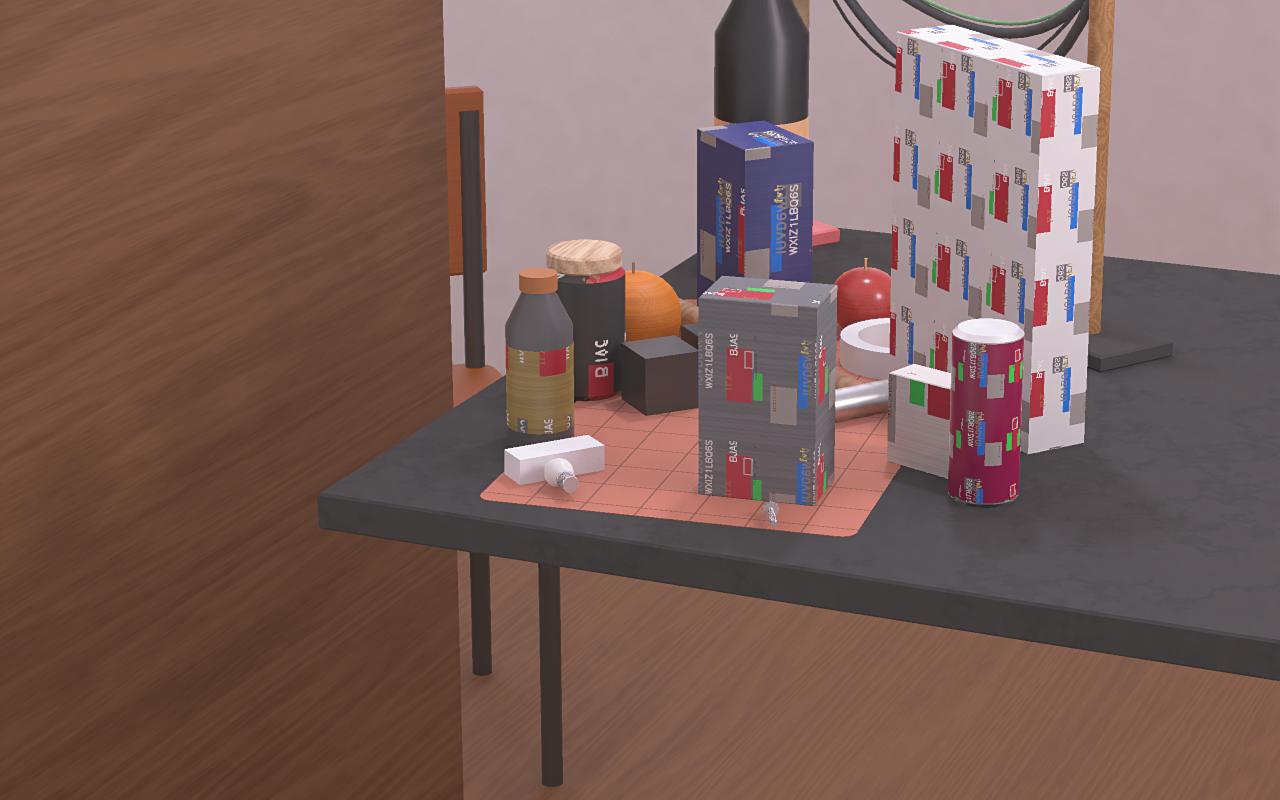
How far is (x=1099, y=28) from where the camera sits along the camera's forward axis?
2.507m

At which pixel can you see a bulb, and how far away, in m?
(561, 475), 2.249 m

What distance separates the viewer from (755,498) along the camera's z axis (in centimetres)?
224.1

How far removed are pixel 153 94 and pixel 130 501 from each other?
0.364 meters

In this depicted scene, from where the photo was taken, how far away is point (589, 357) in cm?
245.1

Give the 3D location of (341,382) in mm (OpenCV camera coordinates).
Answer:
(-301, -18, 3011)

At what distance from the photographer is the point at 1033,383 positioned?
2319 millimetres

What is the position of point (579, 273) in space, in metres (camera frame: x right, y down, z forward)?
(-0.049, -0.103, 2.431)

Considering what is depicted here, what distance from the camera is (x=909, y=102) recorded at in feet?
7.881

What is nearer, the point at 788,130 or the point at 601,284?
the point at 601,284

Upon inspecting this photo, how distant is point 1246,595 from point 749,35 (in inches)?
34.17

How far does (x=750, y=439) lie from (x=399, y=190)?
3.090 feet

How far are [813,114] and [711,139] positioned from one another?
2617 mm

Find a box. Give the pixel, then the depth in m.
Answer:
[996, 212], 2.321 m

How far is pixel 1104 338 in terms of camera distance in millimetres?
2579

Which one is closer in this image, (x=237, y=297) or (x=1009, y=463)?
(x=1009, y=463)

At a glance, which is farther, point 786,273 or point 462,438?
point 786,273

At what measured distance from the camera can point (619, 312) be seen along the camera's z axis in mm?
2455

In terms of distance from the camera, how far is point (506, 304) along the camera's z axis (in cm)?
518.2
